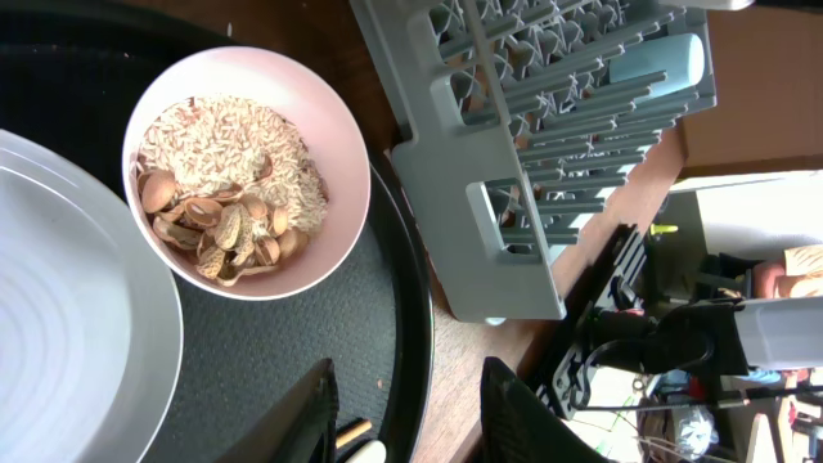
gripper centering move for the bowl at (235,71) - left 88 millimetres / up 53 millimetres
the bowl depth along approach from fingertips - 151 millimetres
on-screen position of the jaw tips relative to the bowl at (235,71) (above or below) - below
